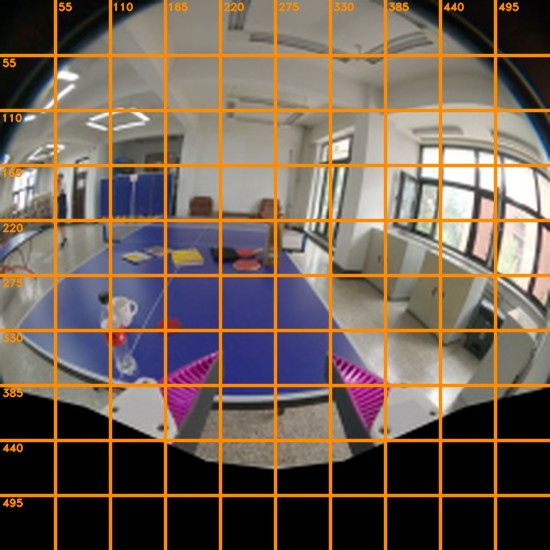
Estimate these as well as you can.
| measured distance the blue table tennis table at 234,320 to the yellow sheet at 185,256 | 2.4 ft |
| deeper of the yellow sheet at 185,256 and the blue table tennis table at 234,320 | the yellow sheet |
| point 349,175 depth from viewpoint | 11.0 ft |
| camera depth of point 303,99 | 12.2 ft |
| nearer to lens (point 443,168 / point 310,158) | point 443,168 |
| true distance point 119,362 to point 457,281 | 9.5 ft |
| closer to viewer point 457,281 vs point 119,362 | point 119,362 |
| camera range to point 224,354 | 2.0 ft |
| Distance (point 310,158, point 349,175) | 11.3 ft |
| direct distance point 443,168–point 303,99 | 11.3 ft |
